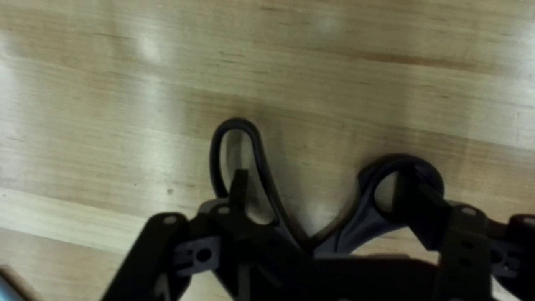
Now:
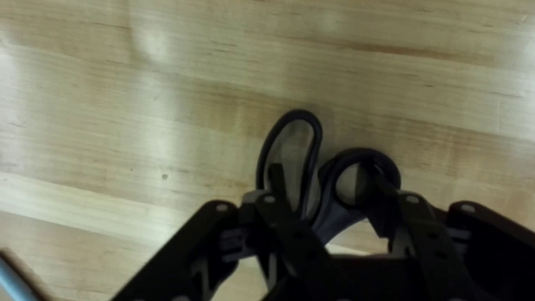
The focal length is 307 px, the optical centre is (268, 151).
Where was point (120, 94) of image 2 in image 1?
[124, 107]
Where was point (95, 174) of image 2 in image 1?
[98, 189]
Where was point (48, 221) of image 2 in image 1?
[49, 238]
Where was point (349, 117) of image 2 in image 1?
[362, 130]
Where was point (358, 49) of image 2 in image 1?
[371, 60]
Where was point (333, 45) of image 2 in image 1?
[346, 55]
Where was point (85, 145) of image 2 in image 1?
[87, 160]
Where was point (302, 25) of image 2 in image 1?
[313, 35]
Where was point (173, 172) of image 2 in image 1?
[179, 187]
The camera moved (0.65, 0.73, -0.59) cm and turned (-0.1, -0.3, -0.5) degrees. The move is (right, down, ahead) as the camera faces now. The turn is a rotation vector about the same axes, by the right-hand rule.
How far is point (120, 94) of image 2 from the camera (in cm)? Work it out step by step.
Same point in image 1: (124, 107)
Lens distortion: small
With the camera's turn undone = (124, 107) rotated by (0.1, 0.3, 0.5) degrees = (126, 105)
Disparity in y = 105 − 94 = 11 px
Pixels from centre = 105 − 151 = -46 px
Depth = (focal length × move down − pixels from centre × move ahead) / disparity = (307 × 0.73 − (-46) × (-0.59)) / 11 = (224.11 − 27.14) / 11 = 196.97 / 11 = 17.9 cm
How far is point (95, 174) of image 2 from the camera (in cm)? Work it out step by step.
Same point in image 1: (98, 189)
Lens distortion: small
With the camera's turn undone = (98, 189) rotated by (0.1, 0.3, 0.5) degrees = (100, 187)
Disparity in y = 187 − 174 = 13 px
Pixels from centre = 187 − 151 = 36 px
Depth = (focal length × move down − pixels from centre × move ahead) / disparity = (307 × 0.73 − 36 × (-0.59)) / 13 = (224.11 − (-21.24)) / 13 = 245.35 / 13 = 18.9 cm
